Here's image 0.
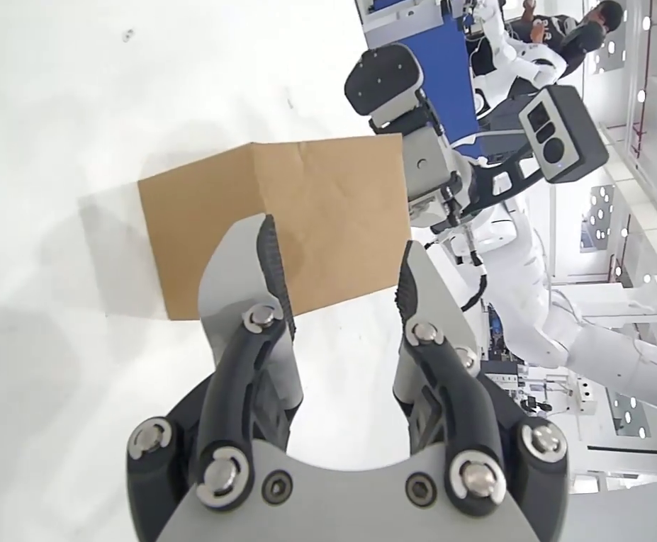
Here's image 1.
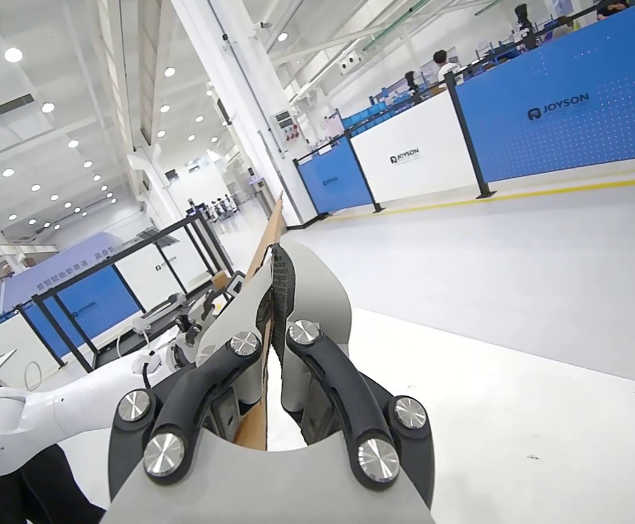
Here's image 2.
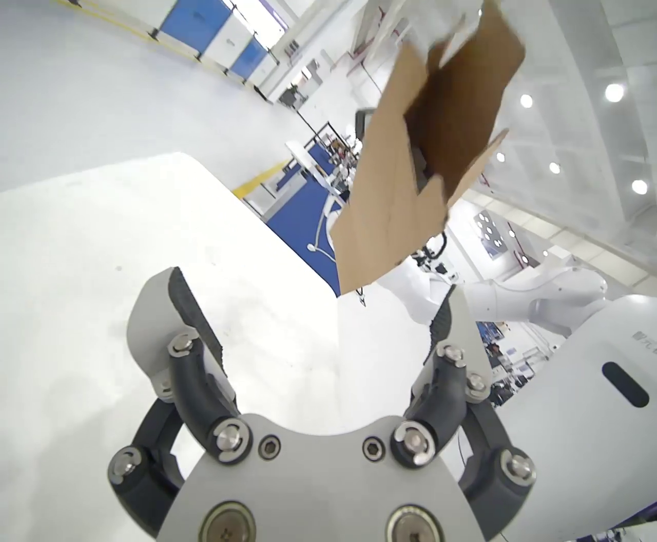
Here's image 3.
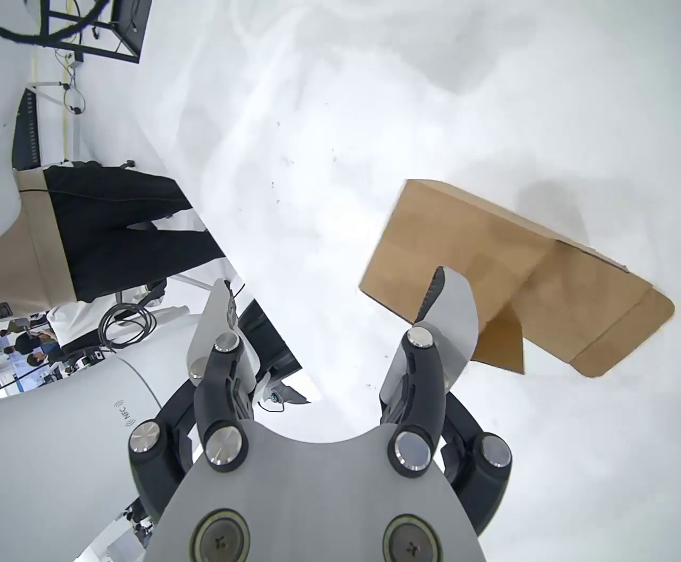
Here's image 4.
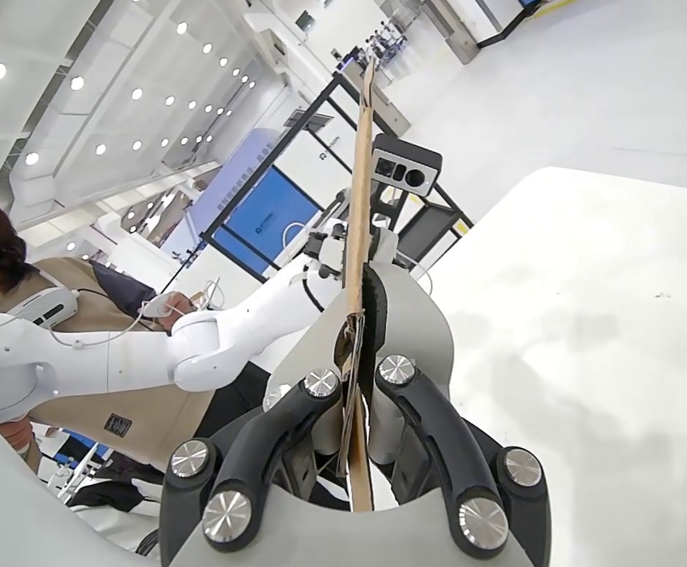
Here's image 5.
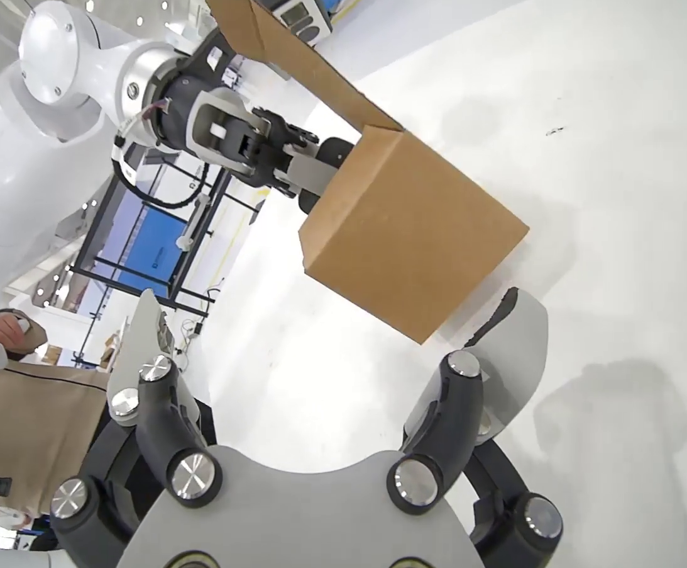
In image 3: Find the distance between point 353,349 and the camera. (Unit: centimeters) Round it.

About 32cm.

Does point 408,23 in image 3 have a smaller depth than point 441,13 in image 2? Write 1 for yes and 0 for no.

1

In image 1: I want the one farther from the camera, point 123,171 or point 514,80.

Point 123,171.

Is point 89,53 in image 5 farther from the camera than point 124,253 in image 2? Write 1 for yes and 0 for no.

0

